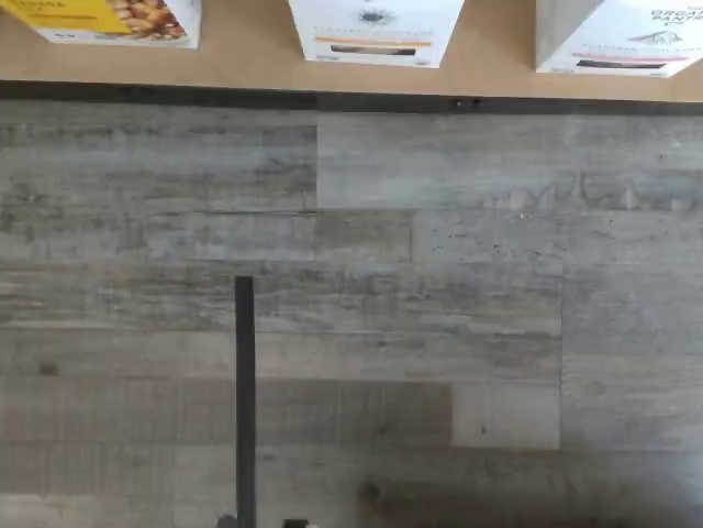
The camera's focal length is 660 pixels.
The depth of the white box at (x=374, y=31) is 0.50 meters.
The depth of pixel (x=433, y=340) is 0.67 meters.
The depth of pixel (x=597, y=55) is 0.53 meters.
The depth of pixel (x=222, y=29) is 0.59 meters.
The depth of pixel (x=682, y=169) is 0.66 meters.
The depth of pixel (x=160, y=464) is 0.67 meters.
